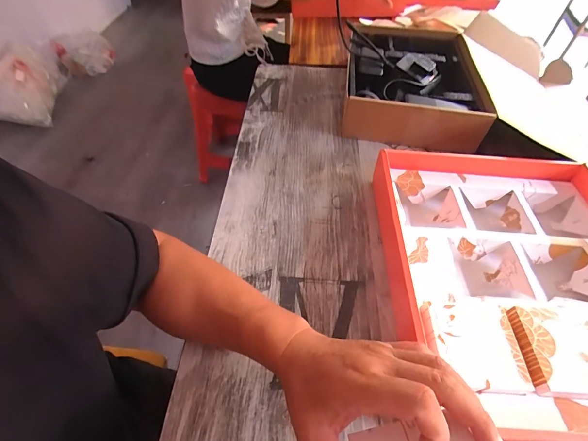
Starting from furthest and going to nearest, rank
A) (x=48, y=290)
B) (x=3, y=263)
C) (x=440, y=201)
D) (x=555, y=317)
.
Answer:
(x=440, y=201)
(x=555, y=317)
(x=48, y=290)
(x=3, y=263)

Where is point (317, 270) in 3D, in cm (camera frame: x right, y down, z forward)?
(3.1, 6.8, 43.2)

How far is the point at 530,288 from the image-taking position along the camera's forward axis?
392 mm

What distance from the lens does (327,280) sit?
42.3 centimetres

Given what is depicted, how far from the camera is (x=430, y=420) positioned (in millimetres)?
199

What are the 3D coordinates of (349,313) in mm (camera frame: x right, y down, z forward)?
(69, 114, 391)

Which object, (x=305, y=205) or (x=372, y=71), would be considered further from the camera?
(x=372, y=71)

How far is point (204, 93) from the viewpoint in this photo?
1.261m

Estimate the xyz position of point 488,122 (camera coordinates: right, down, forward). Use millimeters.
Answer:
(342, -173, 557)

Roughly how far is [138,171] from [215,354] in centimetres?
158.7

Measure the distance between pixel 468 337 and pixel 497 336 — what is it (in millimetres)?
31

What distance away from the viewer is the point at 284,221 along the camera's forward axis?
488 mm

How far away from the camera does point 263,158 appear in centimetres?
57.8

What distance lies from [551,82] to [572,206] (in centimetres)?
54.2

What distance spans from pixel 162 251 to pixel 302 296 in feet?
0.588

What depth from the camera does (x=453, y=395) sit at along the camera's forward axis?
0.214 meters

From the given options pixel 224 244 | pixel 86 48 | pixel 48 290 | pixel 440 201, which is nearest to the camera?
pixel 48 290

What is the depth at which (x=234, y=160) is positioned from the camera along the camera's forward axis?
56.8cm

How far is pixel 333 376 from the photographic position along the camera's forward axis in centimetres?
23.8

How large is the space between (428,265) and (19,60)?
217.8 cm

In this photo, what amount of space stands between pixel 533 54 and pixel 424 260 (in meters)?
0.745

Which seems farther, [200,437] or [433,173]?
[433,173]

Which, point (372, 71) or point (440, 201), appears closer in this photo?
point (440, 201)
